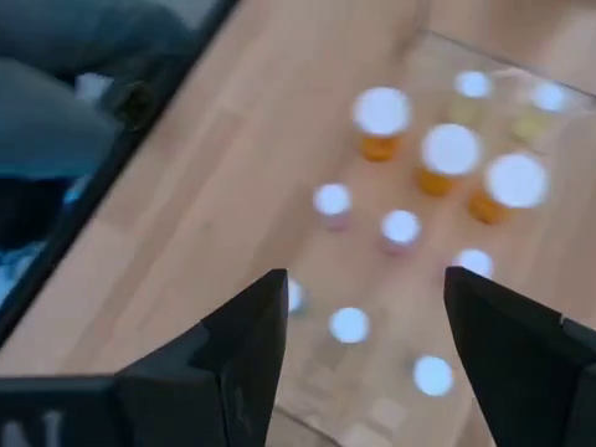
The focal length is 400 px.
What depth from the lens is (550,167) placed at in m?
0.370

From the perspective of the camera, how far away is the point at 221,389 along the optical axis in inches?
2.49

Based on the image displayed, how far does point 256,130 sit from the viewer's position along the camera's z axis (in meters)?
0.474

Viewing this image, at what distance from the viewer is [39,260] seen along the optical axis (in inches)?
18.31

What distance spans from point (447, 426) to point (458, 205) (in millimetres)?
194

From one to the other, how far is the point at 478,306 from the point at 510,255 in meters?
0.311

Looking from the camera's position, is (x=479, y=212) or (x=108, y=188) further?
(x=108, y=188)

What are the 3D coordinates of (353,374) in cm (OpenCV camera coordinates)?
(4.8, 12.9, 34.3)

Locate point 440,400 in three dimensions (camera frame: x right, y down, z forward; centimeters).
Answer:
(11.9, 14.8, 32.7)

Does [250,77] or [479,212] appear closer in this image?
[479,212]

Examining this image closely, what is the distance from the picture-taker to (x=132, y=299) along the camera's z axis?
43.7 centimetres

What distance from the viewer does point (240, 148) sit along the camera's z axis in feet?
1.541

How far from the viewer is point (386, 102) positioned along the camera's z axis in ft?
1.113

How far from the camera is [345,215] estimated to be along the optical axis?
34.1cm

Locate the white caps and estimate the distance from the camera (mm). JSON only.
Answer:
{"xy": [450, 149], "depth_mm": 320}

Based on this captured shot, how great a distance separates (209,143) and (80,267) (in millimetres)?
195

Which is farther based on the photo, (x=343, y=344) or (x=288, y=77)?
(x=288, y=77)

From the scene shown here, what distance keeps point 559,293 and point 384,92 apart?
26.1 cm
